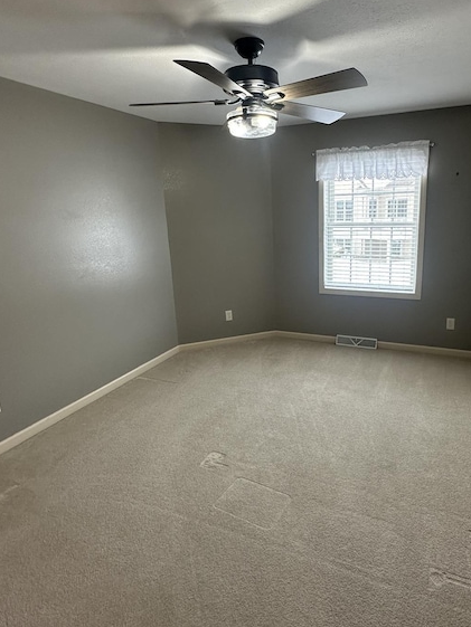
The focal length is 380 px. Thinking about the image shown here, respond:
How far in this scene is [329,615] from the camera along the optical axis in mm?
1500

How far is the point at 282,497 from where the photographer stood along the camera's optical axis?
2113 mm

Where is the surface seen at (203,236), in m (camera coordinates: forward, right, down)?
(4.12, -0.32, -0.84)

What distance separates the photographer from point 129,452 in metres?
2.66

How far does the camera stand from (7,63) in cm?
228

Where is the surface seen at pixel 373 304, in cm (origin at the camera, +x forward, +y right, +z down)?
(398, 150, -11)

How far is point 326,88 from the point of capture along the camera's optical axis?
1.77 metres

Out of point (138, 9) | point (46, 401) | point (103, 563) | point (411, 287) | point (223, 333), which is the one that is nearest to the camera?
point (138, 9)

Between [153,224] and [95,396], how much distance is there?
167cm

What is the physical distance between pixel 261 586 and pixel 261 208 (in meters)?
3.46

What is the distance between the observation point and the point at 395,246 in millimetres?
3731

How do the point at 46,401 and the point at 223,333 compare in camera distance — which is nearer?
the point at 46,401

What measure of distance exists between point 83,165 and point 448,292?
346 centimetres

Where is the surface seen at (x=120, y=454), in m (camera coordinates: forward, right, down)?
(2.65, -0.72, 0.90)

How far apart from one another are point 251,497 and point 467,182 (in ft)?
10.5

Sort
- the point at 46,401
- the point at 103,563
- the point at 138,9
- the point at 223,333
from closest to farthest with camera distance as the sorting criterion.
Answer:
the point at 138,9 < the point at 103,563 < the point at 46,401 < the point at 223,333

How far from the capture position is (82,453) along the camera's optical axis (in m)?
2.70

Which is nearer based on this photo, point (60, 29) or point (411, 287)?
point (60, 29)

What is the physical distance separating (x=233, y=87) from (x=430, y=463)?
2415 mm

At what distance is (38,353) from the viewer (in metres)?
2.98

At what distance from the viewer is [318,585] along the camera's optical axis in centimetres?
162

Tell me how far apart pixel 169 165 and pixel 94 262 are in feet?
4.26
